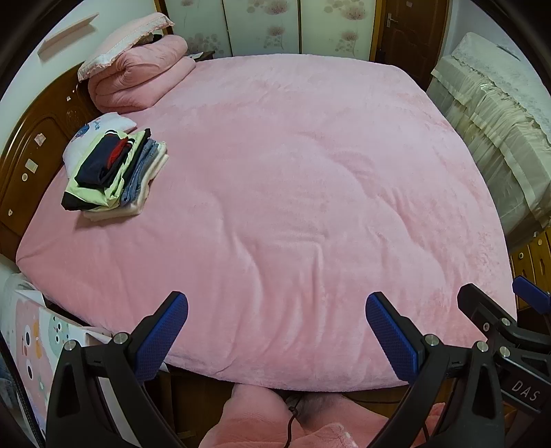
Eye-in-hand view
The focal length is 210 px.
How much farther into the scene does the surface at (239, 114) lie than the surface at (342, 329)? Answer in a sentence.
Along the optical axis, the surface at (239, 114) is offset behind the surface at (342, 329) by 37.6 centimeters.

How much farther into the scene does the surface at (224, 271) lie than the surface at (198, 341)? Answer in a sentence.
Along the optical axis, the surface at (224, 271) is offset behind the surface at (198, 341) by 9.1 centimeters.

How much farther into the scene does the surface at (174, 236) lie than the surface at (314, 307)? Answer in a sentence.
Along the optical axis, the surface at (174, 236) is offset behind the surface at (314, 307) by 9.5 centimeters.

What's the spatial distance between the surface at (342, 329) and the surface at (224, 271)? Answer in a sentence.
The surface at (342, 329) and the surface at (224, 271) sit about 30.4 centimeters from each other.

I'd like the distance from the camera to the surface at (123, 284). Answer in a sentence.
In camera coordinates, the surface at (123, 284) has a depth of 48.5 centimeters.

